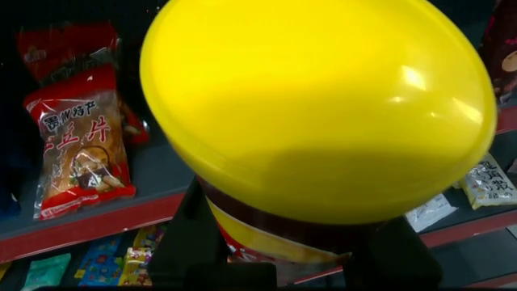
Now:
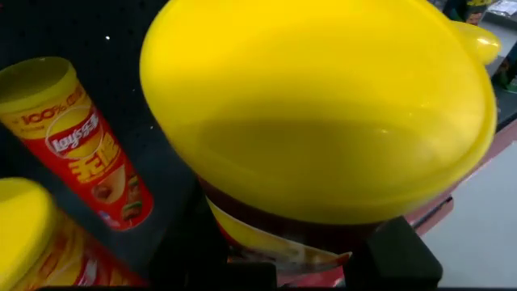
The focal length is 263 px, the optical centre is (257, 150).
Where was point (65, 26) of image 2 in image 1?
out of view
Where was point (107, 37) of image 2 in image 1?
out of view
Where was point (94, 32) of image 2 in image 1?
out of view
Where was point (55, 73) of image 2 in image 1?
out of view
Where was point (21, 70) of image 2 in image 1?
out of view
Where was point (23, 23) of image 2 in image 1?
out of view
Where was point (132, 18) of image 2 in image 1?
out of view
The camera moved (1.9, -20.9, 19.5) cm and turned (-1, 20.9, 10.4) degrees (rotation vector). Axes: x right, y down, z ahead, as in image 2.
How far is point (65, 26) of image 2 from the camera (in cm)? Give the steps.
In image 1: out of view, so can't triangulate
Depth by eye: about 29.6 cm
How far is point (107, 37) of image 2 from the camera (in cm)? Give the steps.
In image 1: out of view, so can't triangulate
Depth by eye: about 32.3 cm
